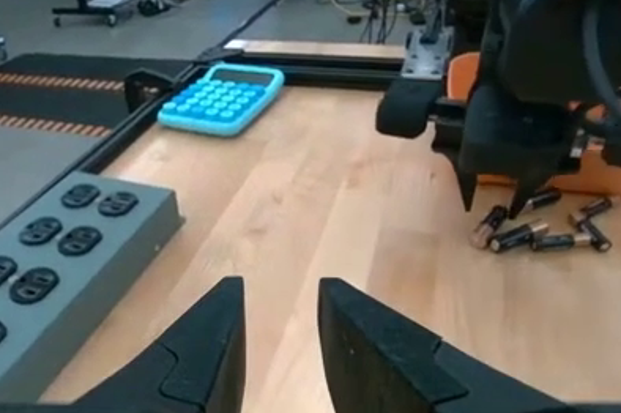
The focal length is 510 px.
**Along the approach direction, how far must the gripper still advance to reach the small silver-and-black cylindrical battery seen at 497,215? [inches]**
approximately 11.5 in

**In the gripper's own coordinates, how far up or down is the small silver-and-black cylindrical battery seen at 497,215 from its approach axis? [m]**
0.089 m down

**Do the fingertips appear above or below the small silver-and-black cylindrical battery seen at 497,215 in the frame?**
below

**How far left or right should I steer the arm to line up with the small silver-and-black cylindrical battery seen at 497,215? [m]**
0.195 m to the right

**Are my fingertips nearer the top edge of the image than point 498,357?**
yes

